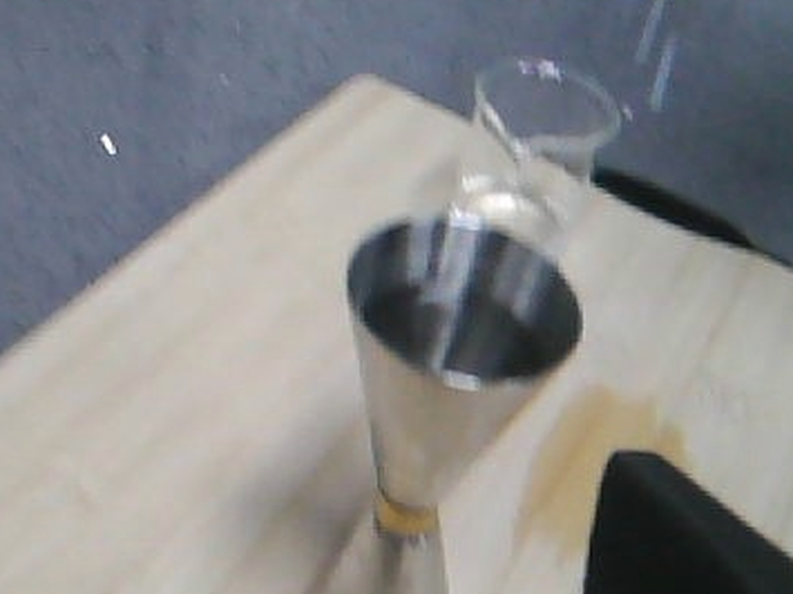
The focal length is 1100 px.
Operator: From the gripper, is the jigger at (463, 318) toward the left or right edge of the image?
[A] left [B] right
Robot: B
Operator: Would a 5 cm forward shift leave the gripper's fingertips beyond the jigger at (463, 318)?
[A] Yes [B] No
Robot: B
